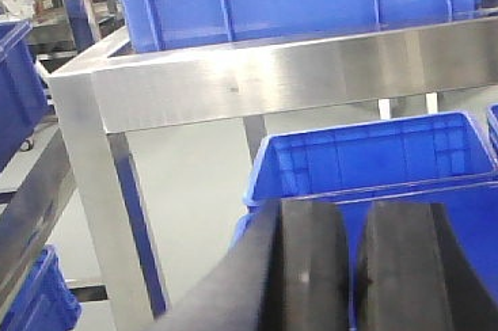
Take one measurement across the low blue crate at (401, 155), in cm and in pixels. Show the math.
Actual span: about 44.8 cm
Edge pixels: (252, 174), (489, 144)
Span in pixels = sqrt((489 - 252)^2 + (174 - 144)^2) = 239 px
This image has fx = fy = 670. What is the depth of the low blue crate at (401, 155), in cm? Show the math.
Distance from the camera = focal length * actual span / span in pixels = 670 * 44.8 / 239 = 125.6 cm
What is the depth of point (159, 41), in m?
0.607
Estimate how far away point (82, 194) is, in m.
0.595
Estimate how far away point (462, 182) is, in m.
1.084
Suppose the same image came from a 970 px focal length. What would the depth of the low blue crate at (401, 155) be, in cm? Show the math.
Distance from the camera = focal length * actual span / span in pixels = 970 * 44.8 / 239 = 181.8 cm
